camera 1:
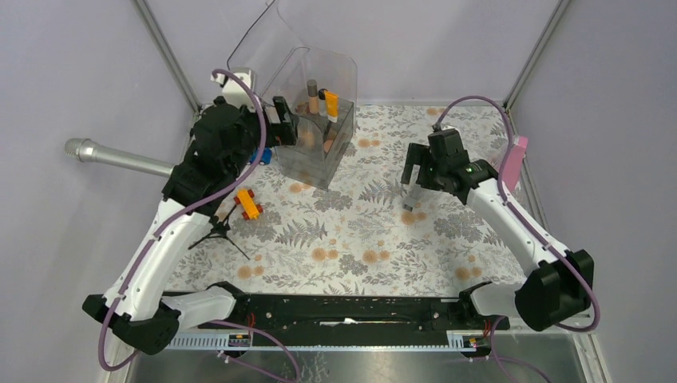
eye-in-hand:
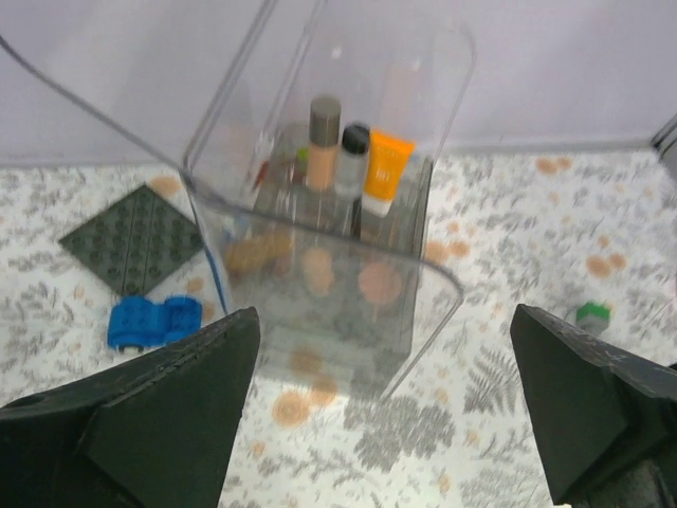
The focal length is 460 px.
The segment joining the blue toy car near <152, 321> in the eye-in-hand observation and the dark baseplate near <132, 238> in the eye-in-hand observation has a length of 13.4 cm.
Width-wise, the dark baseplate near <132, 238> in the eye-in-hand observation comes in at 12.6 cm.
